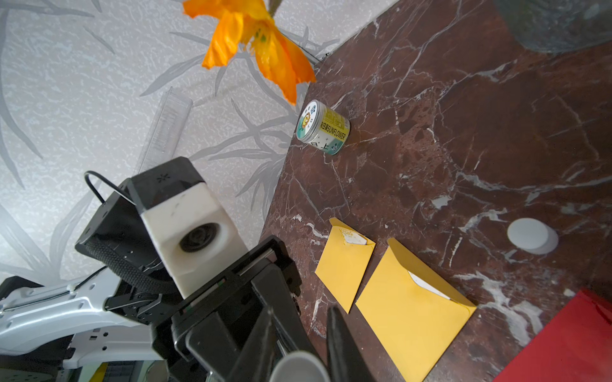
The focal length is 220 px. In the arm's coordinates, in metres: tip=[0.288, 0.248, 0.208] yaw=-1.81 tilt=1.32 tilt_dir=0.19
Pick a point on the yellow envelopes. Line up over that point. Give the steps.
Yellow envelopes: at (407, 320)
Spot straight below the gripper: (503, 335)
Error right in the picture: about -0.086 m
Error up in the picture: about 0.017 m
Picture right, in the arm's axes = (cos(yaw), sin(yaw)) = (cos(-1.81), sin(-1.81)) = (-0.237, -0.972)
Picture up, in the arm's axes = (-sin(yaw), cos(yaw)) = (0.972, -0.237)
Move = error right * picture right + error up * picture up = -0.086 * (-0.237, -0.972) + 0.017 * (0.972, -0.237) = (0.037, 0.080) m
New position = tip + move = (0.288, 0.248) + (0.037, 0.080) = (0.325, 0.328) m
Length of the move = sqrt(0.037^2 + 0.080^2) = 0.088 m
Already lined up (within 0.02 m)? 0.088 >= 0.02, so no
